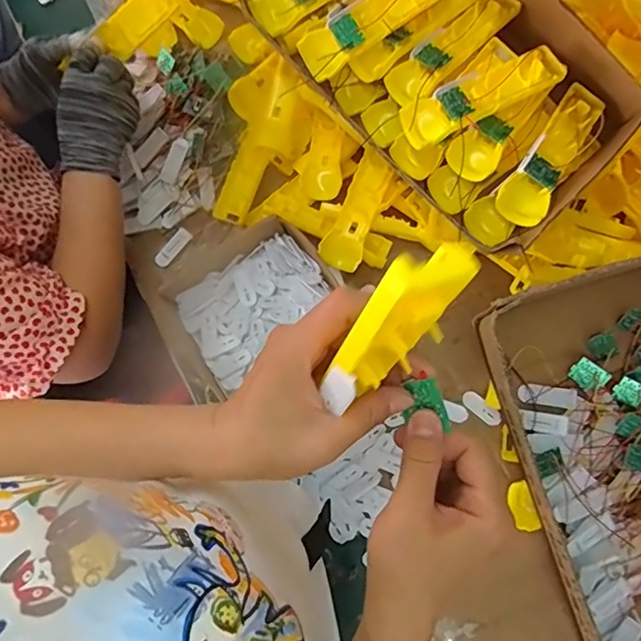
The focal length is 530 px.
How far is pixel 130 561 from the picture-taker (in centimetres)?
22.0

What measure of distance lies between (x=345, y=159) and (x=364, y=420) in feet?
1.487

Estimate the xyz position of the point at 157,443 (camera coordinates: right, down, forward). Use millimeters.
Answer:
(-95, 71, 309)

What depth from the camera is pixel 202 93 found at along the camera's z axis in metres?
0.681

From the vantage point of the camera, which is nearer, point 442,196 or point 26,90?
point 442,196

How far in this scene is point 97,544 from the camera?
0.707 feet

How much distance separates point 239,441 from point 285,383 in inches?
1.73

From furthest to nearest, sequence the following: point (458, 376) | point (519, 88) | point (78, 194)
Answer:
point (458, 376), point (78, 194), point (519, 88)

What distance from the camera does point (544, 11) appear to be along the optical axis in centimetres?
55.5

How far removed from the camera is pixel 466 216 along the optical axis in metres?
0.569

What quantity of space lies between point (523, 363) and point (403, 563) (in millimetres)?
335

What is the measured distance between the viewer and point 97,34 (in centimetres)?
60.4

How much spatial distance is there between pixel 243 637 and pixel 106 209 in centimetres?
48.0

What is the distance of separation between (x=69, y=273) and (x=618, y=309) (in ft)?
1.894

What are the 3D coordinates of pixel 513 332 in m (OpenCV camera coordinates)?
(0.212, 0.013, 0.583)

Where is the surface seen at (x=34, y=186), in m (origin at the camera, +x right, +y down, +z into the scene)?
(-0.328, -0.154, 0.610)

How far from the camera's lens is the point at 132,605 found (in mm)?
211

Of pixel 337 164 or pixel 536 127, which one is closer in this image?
pixel 536 127

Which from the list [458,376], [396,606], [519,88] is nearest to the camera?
[396,606]

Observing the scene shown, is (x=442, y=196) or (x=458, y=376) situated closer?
(x=442, y=196)

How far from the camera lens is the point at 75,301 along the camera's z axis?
54.6cm

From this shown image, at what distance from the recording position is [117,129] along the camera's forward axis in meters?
0.582
